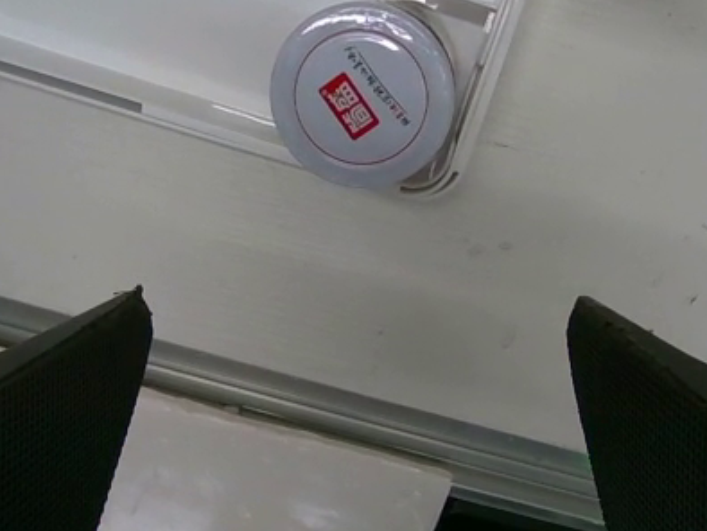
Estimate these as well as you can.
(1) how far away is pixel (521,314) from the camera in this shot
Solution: Close to 36.8cm.
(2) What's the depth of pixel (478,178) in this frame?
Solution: It's 34.1cm away.
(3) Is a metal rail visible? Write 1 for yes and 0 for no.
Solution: 1
